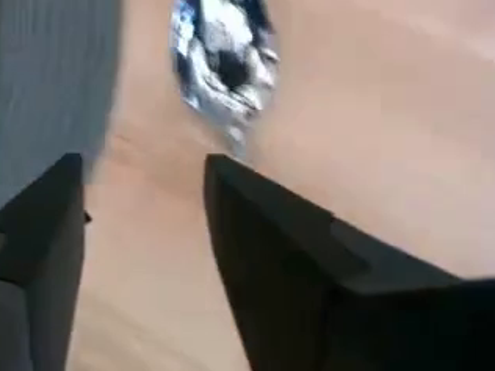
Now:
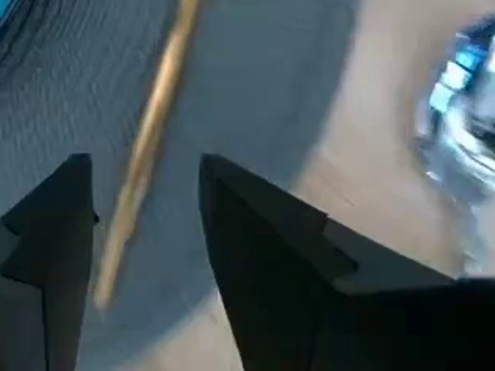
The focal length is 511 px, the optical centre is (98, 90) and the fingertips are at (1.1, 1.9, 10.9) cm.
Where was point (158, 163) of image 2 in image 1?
out of view
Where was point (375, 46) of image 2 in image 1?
[139, 15]
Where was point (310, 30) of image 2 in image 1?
[86, 13]
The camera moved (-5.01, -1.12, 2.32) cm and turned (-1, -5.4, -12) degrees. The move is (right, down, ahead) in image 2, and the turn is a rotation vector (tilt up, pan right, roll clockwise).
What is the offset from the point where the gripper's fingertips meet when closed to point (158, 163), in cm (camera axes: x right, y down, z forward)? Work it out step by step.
In image 1: out of view, so can't triangulate
Depth by eye ≈ 17.6 cm
Right of the camera = (x - centre x) · depth / focal length = (158 - 98) · 17.6 / 511 = 2.1 cm
Down from the camera = (y - centre y) · depth / focal length = (163 - 90) · 17.6 / 511 = 2.5 cm
Offset = (right, down, depth) - fingertips = (2.1, 2.5, 17.6) - (1.1, 1.9, 10.9) = (1.0, 0.6, 6.7) cm
If I closed now, would that point be between the fingertips? no
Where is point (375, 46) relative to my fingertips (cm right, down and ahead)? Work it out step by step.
In image 1: (139, 15)
Lens distortion: small
With the camera's turn undone = (139, 15) rotated by (1, 5.4, 12) degrees = (204, 20)
Parallax in x = 204 - 375 = -171 px
Pixels from centre = 204 - 98 = 106 px
Depth = (focal length · move right - pixels from centre · move ahead) / parallax = (511 · (-5.01) - 106 · 2.32) / (-171) = (-2560.11 - 245.92) / (-171) = -2806.03 / (-171) = 16.4 cm
Right of the camera = (x - centre x) · depth / focal length = (375 - 98) · 16.4 / 511 = 8.9 cm
Down from the camera = (y - centre y) · depth / focal length = (46 - 90) · 16.4 / 511 = -1.4 cm
Offset = (right, down, depth) - fingertips = (8.9, -1.4, 16.4) - (1.1, 1.9, 10.9) = (7.8, -3.3, 5.5) cm
If I closed now, would that point be between the fingertips? no
